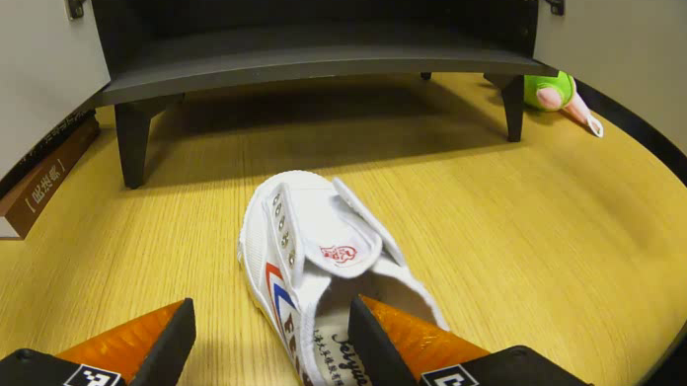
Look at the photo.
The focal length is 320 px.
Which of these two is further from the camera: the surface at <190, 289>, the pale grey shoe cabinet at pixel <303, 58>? Given the surface at <190, 289> and the pale grey shoe cabinet at pixel <303, 58>, the farther one from the lens is the pale grey shoe cabinet at pixel <303, 58>.
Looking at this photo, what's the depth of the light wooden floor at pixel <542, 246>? The depth of the light wooden floor at pixel <542, 246> is 24.1cm.
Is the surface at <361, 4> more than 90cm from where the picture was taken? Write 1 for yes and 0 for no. 0
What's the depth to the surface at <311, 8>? The distance from the camera to the surface at <311, 8> comes out to 42.5cm.
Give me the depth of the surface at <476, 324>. The estimated depth of the surface at <476, 324> from the camera is 18.6cm.
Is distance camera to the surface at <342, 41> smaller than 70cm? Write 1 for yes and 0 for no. 1
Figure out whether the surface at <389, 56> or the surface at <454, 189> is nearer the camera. Of the surface at <454, 189> and the surface at <389, 56>, the lower depth value goes to the surface at <389, 56>.
